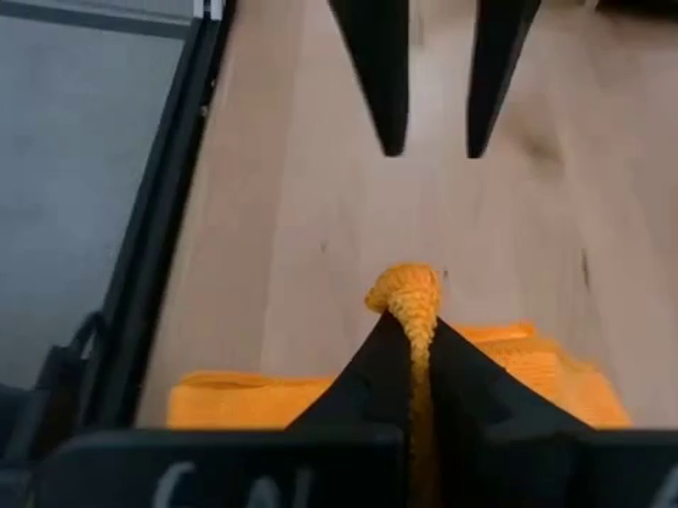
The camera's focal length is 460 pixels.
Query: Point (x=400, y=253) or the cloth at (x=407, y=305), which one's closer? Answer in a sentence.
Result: When the cloth at (x=407, y=305) and point (x=400, y=253) are compared by distance to the camera, the closer is the cloth at (x=407, y=305).
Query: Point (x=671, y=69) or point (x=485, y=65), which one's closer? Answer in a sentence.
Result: When point (x=485, y=65) and point (x=671, y=69) are compared by distance to the camera, the closer is point (x=485, y=65).
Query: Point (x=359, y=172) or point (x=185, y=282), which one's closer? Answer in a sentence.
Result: When point (x=185, y=282) and point (x=359, y=172) are compared by distance to the camera, the closer is point (x=185, y=282).
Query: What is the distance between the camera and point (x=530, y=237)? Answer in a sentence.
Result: The depth at point (x=530, y=237) is 27.2 cm.
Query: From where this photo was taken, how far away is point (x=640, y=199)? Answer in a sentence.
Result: Measured from the camera, point (x=640, y=199) is 29.6 cm away.
